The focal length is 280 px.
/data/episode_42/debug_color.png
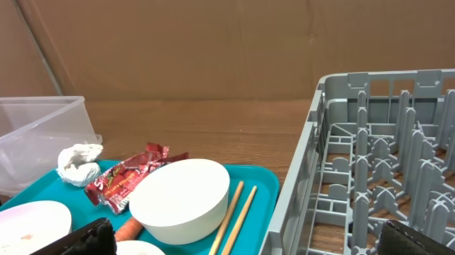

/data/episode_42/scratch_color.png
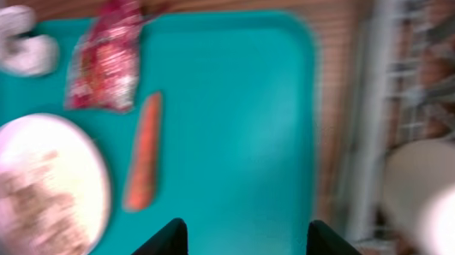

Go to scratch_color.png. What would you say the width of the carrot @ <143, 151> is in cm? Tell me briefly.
The physical width of the carrot @ <143, 151> comes out to 2.5 cm.
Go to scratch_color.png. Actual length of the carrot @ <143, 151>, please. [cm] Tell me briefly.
Taking its longest dimension, the carrot @ <143, 151> measures about 13.1 cm.
